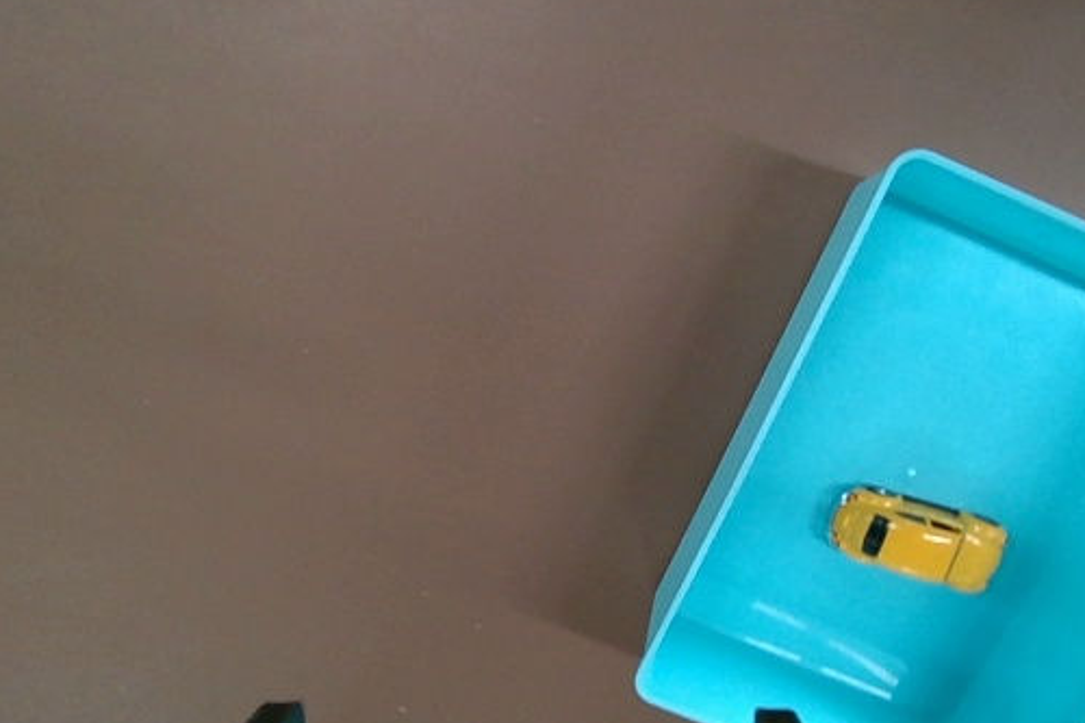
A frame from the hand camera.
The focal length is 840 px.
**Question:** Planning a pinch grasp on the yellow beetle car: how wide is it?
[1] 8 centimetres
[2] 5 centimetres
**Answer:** 2

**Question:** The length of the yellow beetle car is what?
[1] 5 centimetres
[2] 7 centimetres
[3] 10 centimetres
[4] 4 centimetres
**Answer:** 3

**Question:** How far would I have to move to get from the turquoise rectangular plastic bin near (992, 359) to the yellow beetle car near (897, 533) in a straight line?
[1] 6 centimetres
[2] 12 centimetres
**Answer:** 2

